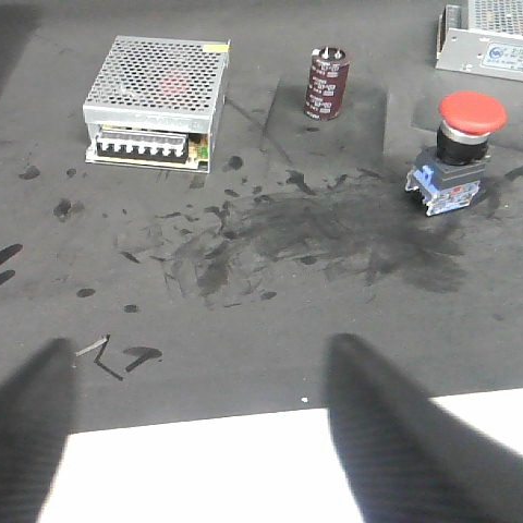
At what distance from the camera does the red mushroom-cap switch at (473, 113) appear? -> 33cm
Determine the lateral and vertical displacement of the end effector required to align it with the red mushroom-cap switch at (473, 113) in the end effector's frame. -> right: 17cm; up: 2cm
